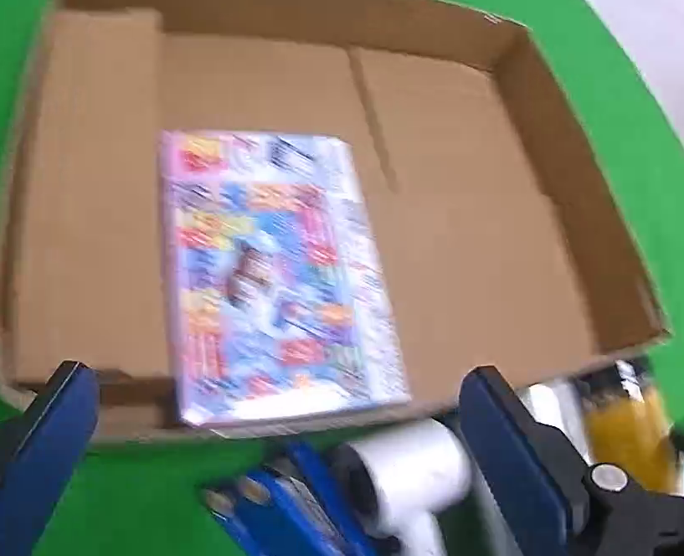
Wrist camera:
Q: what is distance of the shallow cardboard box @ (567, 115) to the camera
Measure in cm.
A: 42.6 centimetres.
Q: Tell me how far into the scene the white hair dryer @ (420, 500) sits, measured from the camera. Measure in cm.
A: 26.0 centimetres.
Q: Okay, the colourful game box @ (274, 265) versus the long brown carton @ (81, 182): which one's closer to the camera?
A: The long brown carton.
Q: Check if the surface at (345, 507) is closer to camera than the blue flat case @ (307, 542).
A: No.
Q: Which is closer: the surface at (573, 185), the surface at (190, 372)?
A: The surface at (190, 372).
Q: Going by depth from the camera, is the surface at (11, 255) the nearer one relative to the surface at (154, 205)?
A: Yes.
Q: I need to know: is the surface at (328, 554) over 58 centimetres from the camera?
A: No.
